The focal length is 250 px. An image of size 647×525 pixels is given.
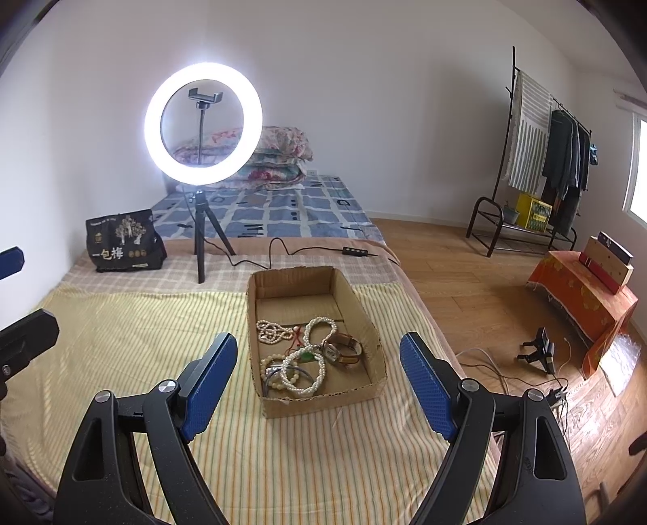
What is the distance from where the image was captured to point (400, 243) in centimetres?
153.2

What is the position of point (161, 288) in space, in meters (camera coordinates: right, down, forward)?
(-0.349, 0.044, 0.474)

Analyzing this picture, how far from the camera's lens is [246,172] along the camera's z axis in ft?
3.785

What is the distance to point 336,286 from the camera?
0.479 metres

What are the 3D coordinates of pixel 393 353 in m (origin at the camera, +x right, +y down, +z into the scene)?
(0.124, 0.141, 0.382)

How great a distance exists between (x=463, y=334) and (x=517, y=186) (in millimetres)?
1343

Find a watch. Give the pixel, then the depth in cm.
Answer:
(342, 349), 38.2 cm

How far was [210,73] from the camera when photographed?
318 mm

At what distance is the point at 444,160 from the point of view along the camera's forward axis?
1.634 meters

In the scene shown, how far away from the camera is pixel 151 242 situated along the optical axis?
1.658ft

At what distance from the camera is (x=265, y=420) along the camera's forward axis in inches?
10.86

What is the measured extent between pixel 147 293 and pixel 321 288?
14.87 inches

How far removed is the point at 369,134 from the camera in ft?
5.008

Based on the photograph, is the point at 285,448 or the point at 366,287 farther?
the point at 366,287

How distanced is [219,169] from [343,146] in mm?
1349

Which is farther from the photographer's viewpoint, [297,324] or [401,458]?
[297,324]

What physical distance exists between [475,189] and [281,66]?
180.8 centimetres

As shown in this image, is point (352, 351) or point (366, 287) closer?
point (352, 351)

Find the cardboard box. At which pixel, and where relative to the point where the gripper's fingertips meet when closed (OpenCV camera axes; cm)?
[358, 321], offset (6.4, 4.8, 26.3)
